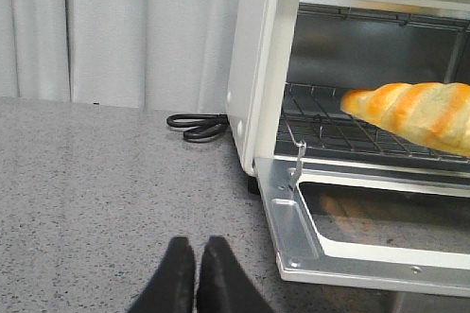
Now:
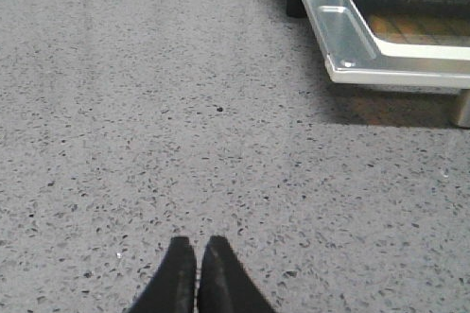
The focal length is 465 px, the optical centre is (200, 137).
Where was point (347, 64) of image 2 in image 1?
[294, 264]
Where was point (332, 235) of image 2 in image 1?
out of view
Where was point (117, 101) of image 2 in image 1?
[91, 283]
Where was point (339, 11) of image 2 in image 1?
[290, 205]
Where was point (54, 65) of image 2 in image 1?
[36, 241]
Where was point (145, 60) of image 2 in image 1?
[119, 237]
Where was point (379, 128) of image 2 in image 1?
out of view
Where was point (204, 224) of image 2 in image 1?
out of view
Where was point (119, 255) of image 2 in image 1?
out of view
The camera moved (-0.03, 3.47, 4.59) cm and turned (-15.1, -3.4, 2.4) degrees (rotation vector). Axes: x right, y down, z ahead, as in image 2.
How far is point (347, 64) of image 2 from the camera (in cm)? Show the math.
Match in image 1: (294, 264)
Lens distortion: small
Without the rotation = (294, 264) rotated by (15.1, 3.4, -2.4) degrees = (322, 135)
Disparity in y = 135 − 64 = 71 px
Pixels from centre = 135 − 137 = -2 px
Depth = (focal length × move down − pixels from centre × move ahead) ÷ disparity = (465 × 3.47 − (-2) × 4.59) ÷ 71 = (1613.55 − (-9.18)) ÷ 71 = 1622.73 ÷ 71 = 22.9 cm
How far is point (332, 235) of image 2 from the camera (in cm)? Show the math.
Match in image 1: out of view, so can't triangulate
Depth by eye ≈ 18.7 cm
